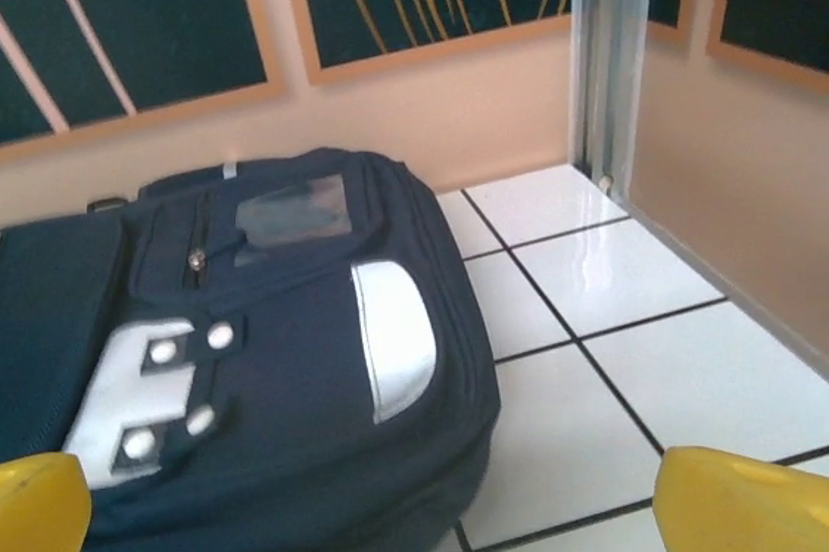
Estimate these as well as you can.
right or left: which way should the zipper at column 196, row 274 be moved, in this photo, to come into line with the gripper?
right
What sideways direction in this view does the bag at column 255, row 352 need to be moved for it to be in line with the gripper?
right
Would a 10 inches advance of the gripper leave its fingertips short of the spot where they're even with the bag at column 255, row 352? (Y/N)
N
